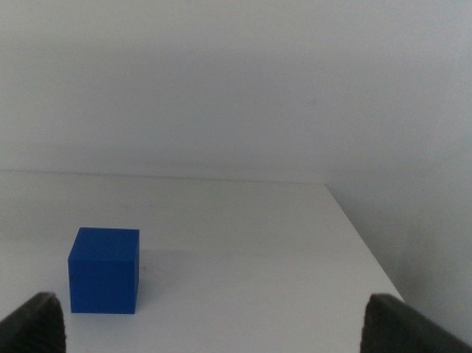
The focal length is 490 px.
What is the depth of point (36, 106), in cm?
62.4
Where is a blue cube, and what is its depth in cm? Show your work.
Location: (104, 255)
Edges: (102, 312), (104, 228)
Span in the image = sqrt((104 - 102)^2 + (312 - 228)^2) = 84 px
Real span ≈ 6.8 cm
Distance = focal length * real span / span in the image = 490 * 6.8 / 84 = 39.7 cm
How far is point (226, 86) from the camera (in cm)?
61.5
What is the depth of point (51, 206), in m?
0.568
